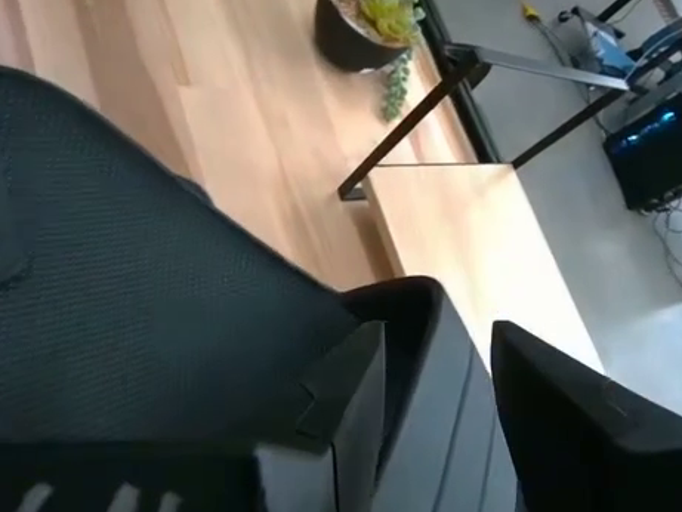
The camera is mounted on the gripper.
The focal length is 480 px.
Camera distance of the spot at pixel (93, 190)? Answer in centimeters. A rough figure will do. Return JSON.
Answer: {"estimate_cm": 12}
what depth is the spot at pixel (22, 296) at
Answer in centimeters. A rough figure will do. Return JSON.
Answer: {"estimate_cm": 11}
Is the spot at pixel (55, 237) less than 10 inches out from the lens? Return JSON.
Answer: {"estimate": true}
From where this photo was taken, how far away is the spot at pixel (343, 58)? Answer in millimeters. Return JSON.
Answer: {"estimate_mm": 470}
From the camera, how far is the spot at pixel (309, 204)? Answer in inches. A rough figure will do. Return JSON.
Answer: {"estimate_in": 16}
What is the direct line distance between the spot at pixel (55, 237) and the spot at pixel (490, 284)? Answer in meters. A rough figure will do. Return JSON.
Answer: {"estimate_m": 0.36}
